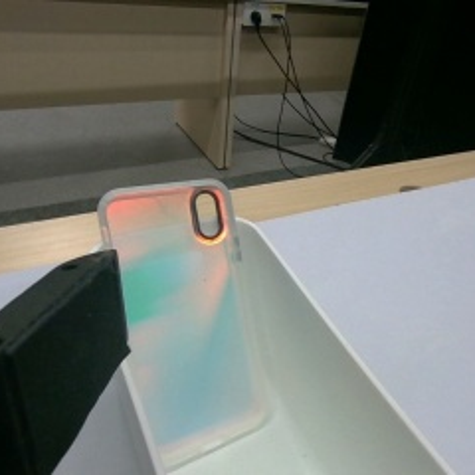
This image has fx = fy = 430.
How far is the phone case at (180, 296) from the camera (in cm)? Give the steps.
Physical span ≈ 15.3 cm
Opposite edges: (160, 185), (209, 450)
Span in pixels = √((209 - 160)² + (450 - 185)²) = 269 px
Depth = focal length × physical span / span in pixels = 430 × 15.3 / 269 = 24.5 cm
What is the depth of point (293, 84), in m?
1.702
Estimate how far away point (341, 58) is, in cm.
176.3
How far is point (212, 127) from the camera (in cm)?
176.9
